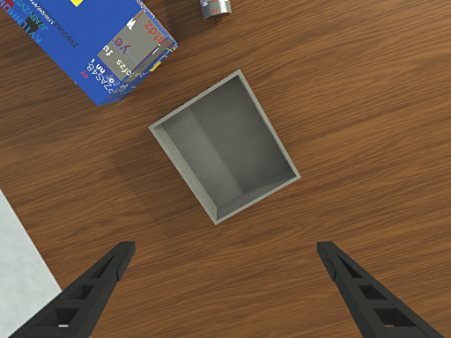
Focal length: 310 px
Is the tray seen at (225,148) positioned less than 12 centimetres from the arm's fingertips? Answer yes or no.
No.

How far must the arm move sideways so the gripper is aligned with the box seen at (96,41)? Use a full sentence.
The left/right displacement of the box relative to the tool tip is 12.7 centimetres to the left.

For alignment with pixel (202,168), is a rightward move of the end effector required? Answer yes or no.
No.

Does the TCP fall short of the box after 10 centimetres along its heading? Answer yes or no.
Yes.

How far do I shift left or right to line up with pixel (70,52)? Use a full sentence.
For the fingers to line up with pixel (70,52), the hand should shift 15.3 centimetres to the left.

To get my fingers lined up with pixel (284,165), which way and how far do I move sideways? Use a full sentence.
The left/right gap between the gripper fingers and pixel (284,165) measures 7.9 centimetres to the right.

Quick check: fingertips to pixel (202,168), along the approach axis, how far? Use a full sentence.
Projected onto the approach axis, the distance from the fingertips to pixel (202,168) comes to 29.6 centimetres.

remaining end effector advance to pixel (70,52)? Use a full sentence.
Along where the gripper points, the separation between its tips and pixel (70,52) is 21.5 centimetres.

